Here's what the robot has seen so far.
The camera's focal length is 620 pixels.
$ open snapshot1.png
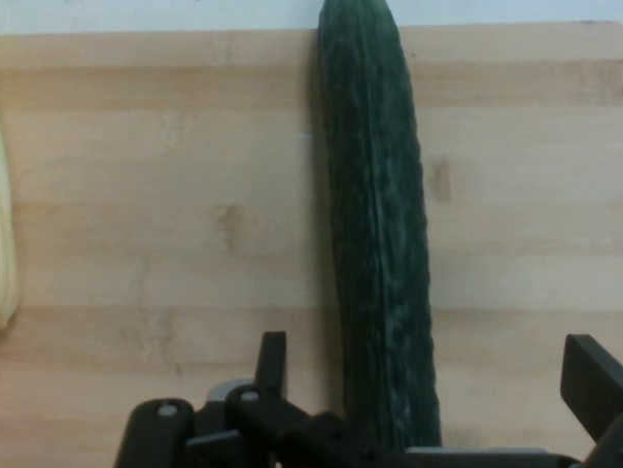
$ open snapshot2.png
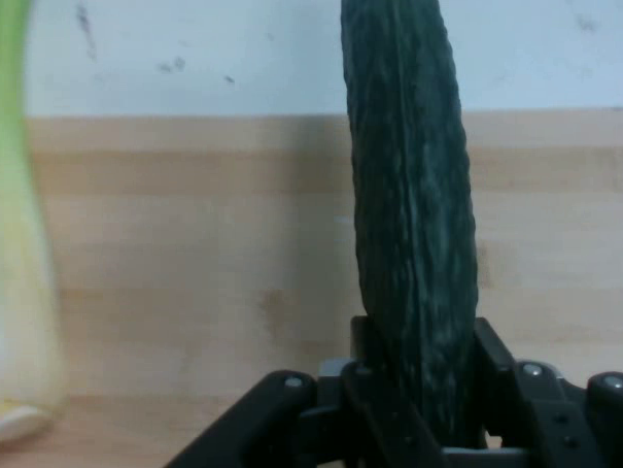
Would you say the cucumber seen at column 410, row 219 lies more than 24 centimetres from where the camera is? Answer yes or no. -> no
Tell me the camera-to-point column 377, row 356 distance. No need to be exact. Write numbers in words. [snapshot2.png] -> fourteen centimetres
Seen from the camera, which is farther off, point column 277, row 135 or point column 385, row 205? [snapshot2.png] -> point column 277, row 135
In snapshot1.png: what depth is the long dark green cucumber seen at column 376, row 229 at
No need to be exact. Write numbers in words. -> twenty-three centimetres
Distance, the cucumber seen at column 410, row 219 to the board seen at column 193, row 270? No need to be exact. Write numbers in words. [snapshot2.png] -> sixteen centimetres
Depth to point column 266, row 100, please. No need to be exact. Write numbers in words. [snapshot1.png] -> twenty-nine centimetres
